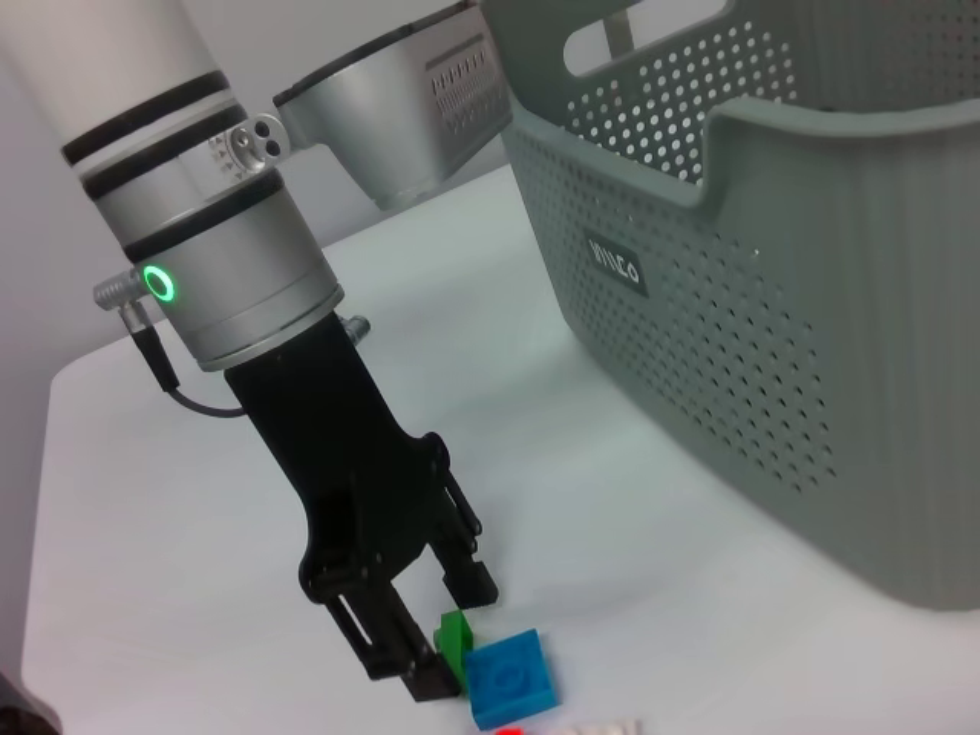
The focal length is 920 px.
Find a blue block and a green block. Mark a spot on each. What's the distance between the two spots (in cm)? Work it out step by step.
Blue block: pixel (509, 680), depth ≈ 35.9 cm
Green block: pixel (454, 636), depth ≈ 38.0 cm
Difference across the image ≈ 2.5 cm
Depth difference = 38.0 − 35.9 = 2.1 cm
Straight-line distance = √(difference across the image² + depth difference²) = √(2.5² + 2.1²) = 3.3 cm
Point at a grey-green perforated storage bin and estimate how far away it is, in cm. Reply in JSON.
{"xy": [763, 261], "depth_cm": 29.1}
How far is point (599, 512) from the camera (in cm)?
43.5
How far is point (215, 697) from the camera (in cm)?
41.9
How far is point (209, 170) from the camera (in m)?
0.281
